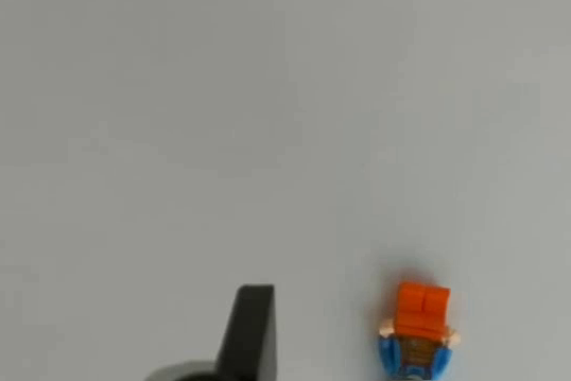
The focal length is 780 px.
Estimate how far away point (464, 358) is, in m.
0.245
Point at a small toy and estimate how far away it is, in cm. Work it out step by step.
Location: (418, 338)
Edge pixels: (379, 341), (445, 367)
Size in the image = √((445 − 379)² + (367 − 341)²) = 71 px
Actual size ≈ 2.2 cm
Distance = focal length × actual size ÷ size in the image = 780 × 2.2 ÷ 71 = 24.2 cm
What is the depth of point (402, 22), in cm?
26.0
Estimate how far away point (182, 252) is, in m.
0.237
